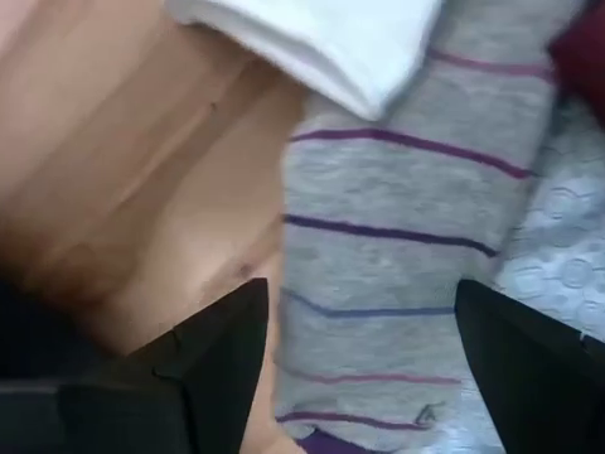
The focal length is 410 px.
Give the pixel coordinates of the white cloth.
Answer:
[320, 37]

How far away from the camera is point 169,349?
0.221 ft

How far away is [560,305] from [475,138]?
0.048m

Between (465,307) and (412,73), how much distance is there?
56 millimetres

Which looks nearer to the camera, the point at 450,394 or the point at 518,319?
the point at 518,319

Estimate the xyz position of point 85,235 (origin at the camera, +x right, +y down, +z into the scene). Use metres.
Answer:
(-0.079, 0.003, 0.152)

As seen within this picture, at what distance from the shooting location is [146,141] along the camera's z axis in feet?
0.471

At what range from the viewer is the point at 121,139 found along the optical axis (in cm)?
14.3

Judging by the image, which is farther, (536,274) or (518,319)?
(536,274)

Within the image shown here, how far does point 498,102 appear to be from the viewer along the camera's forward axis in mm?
89

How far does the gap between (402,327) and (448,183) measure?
0.130ft

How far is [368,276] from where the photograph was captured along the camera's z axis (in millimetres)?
103

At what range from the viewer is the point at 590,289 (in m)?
0.097

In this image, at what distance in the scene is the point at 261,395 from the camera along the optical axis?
7.07 inches

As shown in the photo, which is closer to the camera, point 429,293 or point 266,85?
point 429,293

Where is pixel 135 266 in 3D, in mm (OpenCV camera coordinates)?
(-63, 15, 157)

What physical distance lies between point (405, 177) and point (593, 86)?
0.041 metres

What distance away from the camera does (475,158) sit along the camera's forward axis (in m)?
0.093
